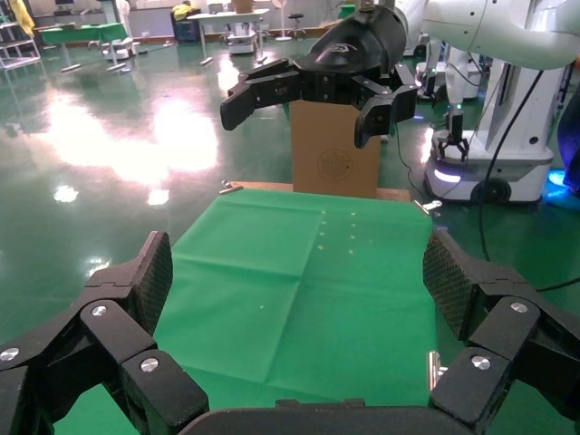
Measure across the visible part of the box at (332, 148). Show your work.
True span ≈ 36.0 cm
Opposite edges: (292, 145), (380, 153)
Span in the image = √((380 - 292)² + (153 - 145)²) = 88 px
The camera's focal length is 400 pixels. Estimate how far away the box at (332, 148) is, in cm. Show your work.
Distance from the camera = focal length × true span / span in the image = 400 × 36.0 / 88 = 163.6 cm
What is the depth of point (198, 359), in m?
0.66
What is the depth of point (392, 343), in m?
0.68
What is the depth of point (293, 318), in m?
0.72
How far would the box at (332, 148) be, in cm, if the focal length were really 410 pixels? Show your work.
Distance from the camera = focal length × true span / span in the image = 410 × 36.0 / 88 = 167.7 cm
